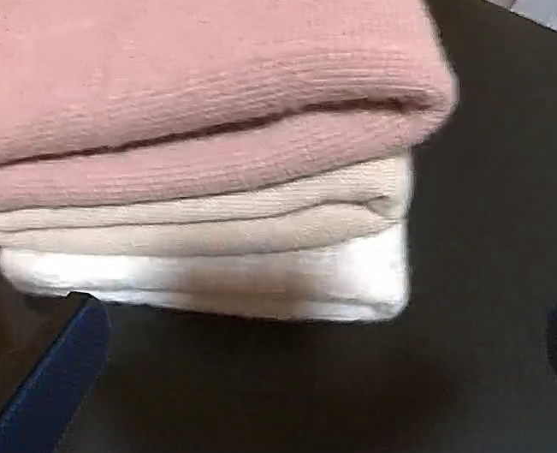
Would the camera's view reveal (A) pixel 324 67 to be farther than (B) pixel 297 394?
No

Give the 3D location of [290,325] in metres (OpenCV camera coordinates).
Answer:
(0.007, 0.061, 0.319)

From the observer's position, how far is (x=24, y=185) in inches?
9.83

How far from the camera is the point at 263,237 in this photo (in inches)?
10.65

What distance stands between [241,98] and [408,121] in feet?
0.21

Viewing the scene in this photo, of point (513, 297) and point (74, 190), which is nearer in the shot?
point (74, 190)

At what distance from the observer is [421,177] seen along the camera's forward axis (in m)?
0.38

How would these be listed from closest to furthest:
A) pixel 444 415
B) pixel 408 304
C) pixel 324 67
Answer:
pixel 324 67
pixel 444 415
pixel 408 304

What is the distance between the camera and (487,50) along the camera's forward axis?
0.48m

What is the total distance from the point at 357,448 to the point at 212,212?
0.479 feet

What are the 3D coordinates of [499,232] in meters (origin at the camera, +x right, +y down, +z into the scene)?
(0.151, 0.008, 0.341)

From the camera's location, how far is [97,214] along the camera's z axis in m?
0.27

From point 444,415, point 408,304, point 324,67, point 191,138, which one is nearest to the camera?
point 324,67

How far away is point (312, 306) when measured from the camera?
0.30m

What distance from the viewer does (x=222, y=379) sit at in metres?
0.30

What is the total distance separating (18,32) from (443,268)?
305 millimetres

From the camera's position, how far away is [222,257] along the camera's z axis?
0.29m

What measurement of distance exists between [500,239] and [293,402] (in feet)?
0.57

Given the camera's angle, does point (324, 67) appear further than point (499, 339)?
No

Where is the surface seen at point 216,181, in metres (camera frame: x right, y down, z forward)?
(-0.027, -0.019, 0.229)

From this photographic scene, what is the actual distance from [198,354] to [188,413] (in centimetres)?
3.9

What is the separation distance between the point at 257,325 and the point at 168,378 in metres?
0.06

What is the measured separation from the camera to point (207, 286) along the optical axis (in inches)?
11.87
